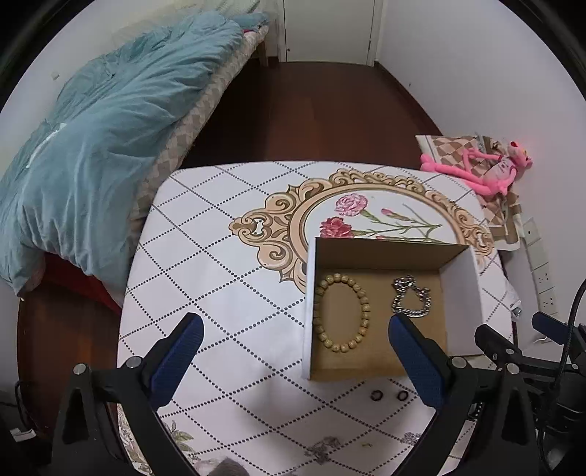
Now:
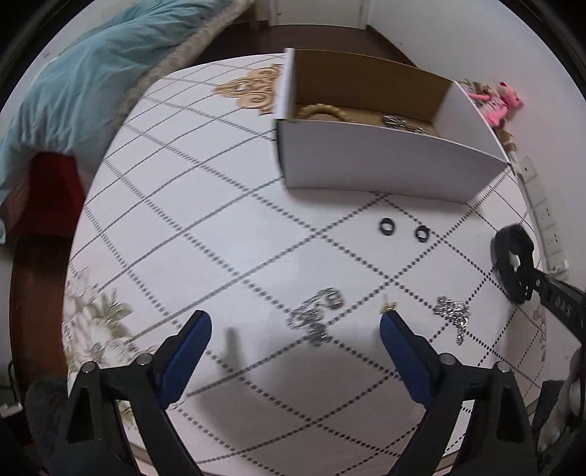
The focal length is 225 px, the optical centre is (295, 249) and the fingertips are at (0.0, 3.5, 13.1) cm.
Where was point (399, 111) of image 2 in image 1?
[411, 268]
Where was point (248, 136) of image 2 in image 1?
[271, 311]
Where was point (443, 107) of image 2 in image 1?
[453, 266]
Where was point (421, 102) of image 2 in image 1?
[432, 257]
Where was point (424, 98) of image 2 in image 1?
[436, 254]
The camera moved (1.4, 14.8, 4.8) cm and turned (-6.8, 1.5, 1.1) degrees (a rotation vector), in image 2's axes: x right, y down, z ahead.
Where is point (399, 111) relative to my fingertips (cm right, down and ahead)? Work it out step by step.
Match in image 1: (411, 268)
Lens distortion: too large to triangulate
Depth by eye ≈ 20.1 cm
Right of the camera ≈ 11.9 cm
Down from the camera ≈ -15.7 cm
Offset = (right, down, depth) - fingertips = (11.9, -15.7, 20.1) - (0.0, 3.5, 13.1) = (11.9, -19.2, 7.0) cm
Is that point where the fingertips would close? no
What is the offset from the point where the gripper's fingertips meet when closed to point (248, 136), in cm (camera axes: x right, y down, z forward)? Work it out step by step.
Match in image 1: (271, 311)
Lens distortion: too large to triangulate
Depth by eye ≈ 19.4 cm
Right of the camera ≈ -4.5 cm
Down from the camera ≈ -10.8 cm
Offset = (right, down, depth) - fingertips = (-4.5, -10.8, 19.4) - (0.0, 3.5, 13.1) = (-4.5, -14.3, 6.3) cm
Is that point where the fingertips would close? no
